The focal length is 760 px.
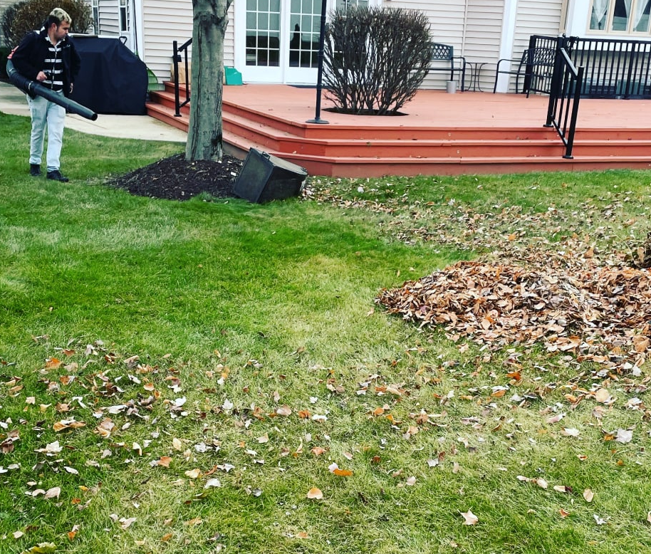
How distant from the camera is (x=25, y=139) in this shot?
10.8 m

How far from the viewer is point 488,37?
17323mm

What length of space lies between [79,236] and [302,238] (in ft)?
6.69

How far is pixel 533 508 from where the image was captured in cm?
340

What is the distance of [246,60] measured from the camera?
16.1 meters

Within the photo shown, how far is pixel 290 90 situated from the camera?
50.0 ft

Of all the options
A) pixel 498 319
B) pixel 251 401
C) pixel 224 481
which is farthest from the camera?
pixel 498 319

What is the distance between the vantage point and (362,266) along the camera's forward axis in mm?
6517

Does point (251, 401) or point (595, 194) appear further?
point (595, 194)

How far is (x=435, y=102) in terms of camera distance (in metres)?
14.4

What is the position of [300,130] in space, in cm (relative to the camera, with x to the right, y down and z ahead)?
(-34, -196, 1007)

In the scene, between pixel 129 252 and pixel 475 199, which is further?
pixel 475 199

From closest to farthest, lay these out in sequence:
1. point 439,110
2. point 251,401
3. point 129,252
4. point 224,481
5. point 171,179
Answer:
point 224,481 < point 251,401 < point 129,252 < point 171,179 < point 439,110

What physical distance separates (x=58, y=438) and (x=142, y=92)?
1165cm

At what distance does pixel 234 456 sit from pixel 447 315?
84.1 inches

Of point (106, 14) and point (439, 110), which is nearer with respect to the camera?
point (439, 110)

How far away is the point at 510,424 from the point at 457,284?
1.80m

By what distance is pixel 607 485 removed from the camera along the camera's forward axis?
356cm

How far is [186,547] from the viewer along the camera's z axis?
10.1 ft

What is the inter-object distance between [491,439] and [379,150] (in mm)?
6367

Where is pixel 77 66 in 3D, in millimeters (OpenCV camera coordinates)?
(-2862, -2427, 8614)

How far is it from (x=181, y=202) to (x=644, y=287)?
4.79 meters

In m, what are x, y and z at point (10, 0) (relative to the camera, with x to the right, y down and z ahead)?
(-8.58, -7.54, 20.24)
